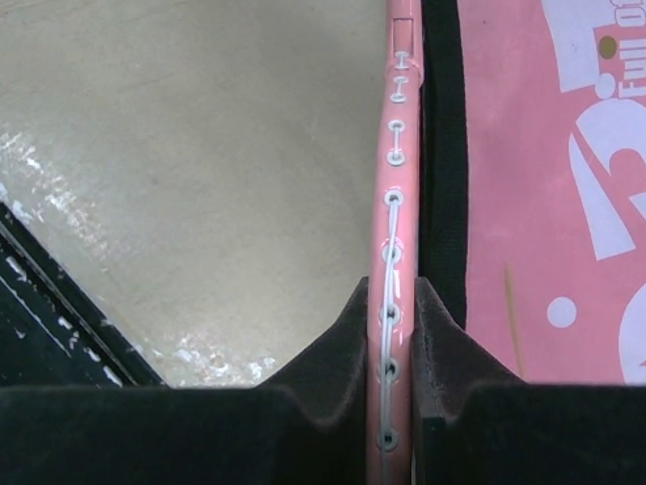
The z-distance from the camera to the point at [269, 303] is 30.7cm.
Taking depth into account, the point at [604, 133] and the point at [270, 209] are 17.8cm apart.
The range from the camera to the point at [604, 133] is 27.6cm.
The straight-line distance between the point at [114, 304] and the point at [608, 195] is 26.0cm.
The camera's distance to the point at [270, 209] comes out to 30.4cm.
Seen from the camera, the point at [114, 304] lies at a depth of 30.6cm.
